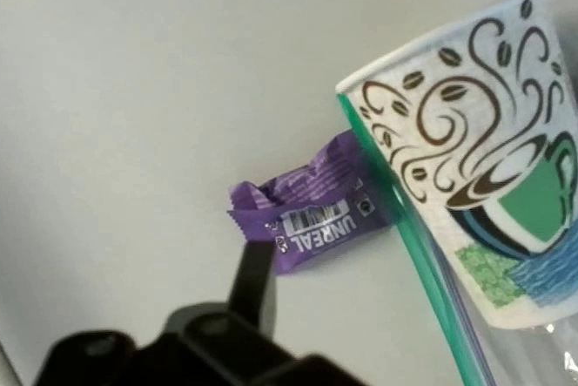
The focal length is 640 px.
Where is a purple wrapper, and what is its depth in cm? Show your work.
Pixel: (311, 209)
Edge pixels: (245, 237), (369, 177)
Apparent span = √((369 - 245)² + (237 - 177)²) = 138 px
Real span ≈ 6.6 cm
Distance from the camera = focal length · real span / apparent span = 640 · 6.6 / 138 = 30.6 cm
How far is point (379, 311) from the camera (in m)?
0.31
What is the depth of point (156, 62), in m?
0.32
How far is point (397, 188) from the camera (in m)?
0.30
